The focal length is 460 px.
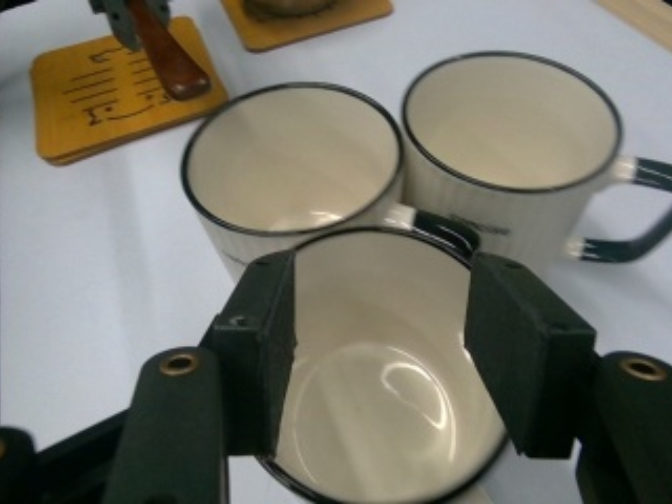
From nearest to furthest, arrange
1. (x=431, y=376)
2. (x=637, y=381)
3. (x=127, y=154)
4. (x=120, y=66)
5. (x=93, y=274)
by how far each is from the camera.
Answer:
1. (x=637, y=381)
2. (x=431, y=376)
3. (x=93, y=274)
4. (x=127, y=154)
5. (x=120, y=66)

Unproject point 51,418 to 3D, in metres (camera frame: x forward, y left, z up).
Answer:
(0.225, 0.141, -0.083)

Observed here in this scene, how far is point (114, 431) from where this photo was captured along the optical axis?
0.213 ft

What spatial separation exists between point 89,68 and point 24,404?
0.28 m

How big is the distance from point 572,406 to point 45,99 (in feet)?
1.37

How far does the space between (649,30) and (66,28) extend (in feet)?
1.70

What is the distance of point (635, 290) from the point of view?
0.24 m

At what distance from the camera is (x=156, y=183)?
1.018 ft

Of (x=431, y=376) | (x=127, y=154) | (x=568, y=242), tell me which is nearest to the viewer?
(x=431, y=376)

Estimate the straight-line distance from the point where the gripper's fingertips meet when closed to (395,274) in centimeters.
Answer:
5.8

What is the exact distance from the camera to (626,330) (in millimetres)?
232

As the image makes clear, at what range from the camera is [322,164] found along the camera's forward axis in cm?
23.8

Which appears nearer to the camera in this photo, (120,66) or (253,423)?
(253,423)

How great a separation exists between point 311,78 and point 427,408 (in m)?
0.27

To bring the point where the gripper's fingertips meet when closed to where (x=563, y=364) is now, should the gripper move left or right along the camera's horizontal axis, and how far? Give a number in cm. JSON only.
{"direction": "right", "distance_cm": 2.6}

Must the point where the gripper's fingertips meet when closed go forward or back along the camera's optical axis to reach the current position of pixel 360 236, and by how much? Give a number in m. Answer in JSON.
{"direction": "forward", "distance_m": 0.044}

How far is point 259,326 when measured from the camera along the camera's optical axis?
2.79 inches

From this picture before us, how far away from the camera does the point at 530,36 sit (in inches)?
14.86

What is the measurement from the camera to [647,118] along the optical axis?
0.32 metres

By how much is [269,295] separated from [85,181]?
11.47 inches

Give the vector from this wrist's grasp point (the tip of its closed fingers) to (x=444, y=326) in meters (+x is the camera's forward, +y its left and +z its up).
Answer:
(0.067, -0.033, -0.023)

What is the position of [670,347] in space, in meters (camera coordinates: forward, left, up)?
(0.225, -0.167, -0.048)

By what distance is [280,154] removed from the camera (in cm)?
22.6

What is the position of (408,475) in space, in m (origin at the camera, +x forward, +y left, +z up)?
(0.192, -0.031, -0.095)

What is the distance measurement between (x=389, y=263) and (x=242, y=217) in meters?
0.09

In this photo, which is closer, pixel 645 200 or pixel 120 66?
pixel 645 200

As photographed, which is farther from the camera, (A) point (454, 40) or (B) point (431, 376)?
(A) point (454, 40)
